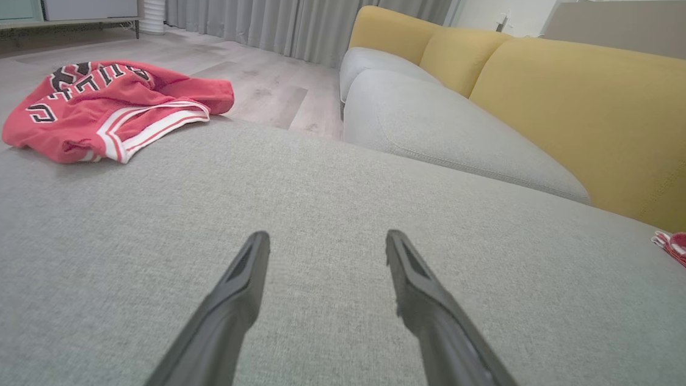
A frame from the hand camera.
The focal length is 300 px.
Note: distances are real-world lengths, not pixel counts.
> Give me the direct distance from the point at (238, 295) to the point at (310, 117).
1.75 m
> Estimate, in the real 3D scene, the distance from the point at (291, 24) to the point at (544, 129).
3.15 m
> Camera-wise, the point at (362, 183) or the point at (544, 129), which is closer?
the point at (362, 183)
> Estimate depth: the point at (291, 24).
3.40 m
